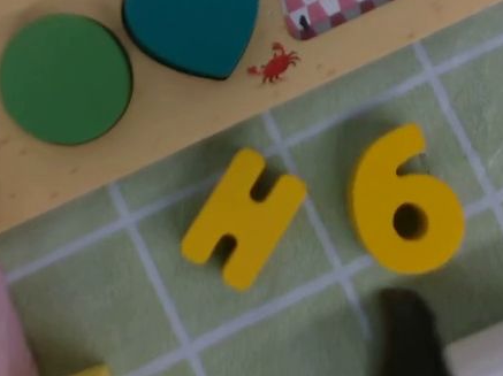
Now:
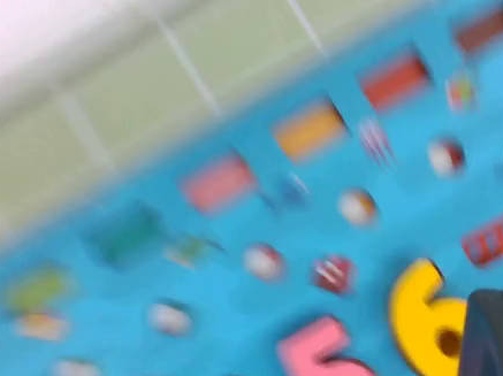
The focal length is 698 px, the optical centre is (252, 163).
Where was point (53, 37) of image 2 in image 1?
out of view
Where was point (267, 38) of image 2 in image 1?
out of view
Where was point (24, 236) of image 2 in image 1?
out of view
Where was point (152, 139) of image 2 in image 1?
out of view
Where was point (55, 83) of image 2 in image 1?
out of view
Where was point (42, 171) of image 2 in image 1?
out of view
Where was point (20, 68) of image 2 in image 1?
out of view
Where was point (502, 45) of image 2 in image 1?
out of view
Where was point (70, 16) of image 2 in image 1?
out of view
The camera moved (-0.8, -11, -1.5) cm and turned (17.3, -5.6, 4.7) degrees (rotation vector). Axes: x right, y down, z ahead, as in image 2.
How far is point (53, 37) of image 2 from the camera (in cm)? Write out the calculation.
In image 1: out of view, so can't triangulate
Estimated depth ≈ 27.8 cm
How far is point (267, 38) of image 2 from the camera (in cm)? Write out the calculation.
In image 1: out of view, so can't triangulate
Estimated depth ≈ 26.7 cm
